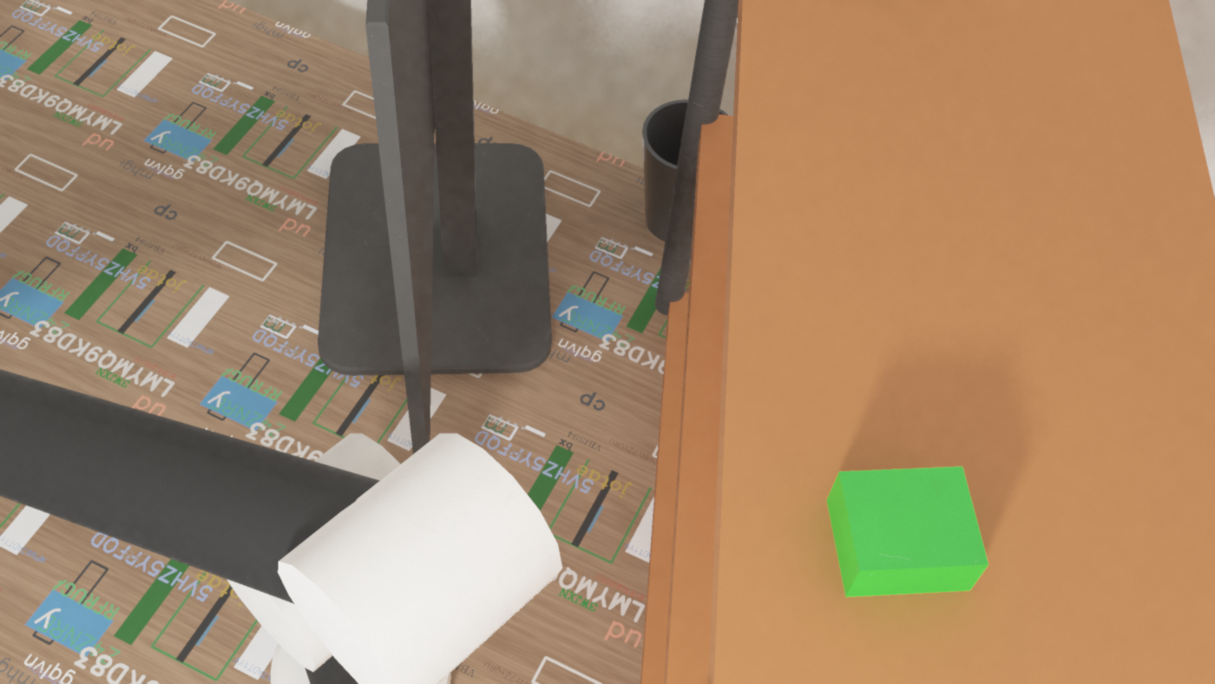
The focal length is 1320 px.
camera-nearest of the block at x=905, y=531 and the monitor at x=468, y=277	the block
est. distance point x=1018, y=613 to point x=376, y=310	620 mm
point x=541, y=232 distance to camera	1025 mm
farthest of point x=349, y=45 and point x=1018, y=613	point x=349, y=45
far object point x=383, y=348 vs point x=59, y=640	point x=383, y=348
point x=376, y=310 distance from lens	973 mm
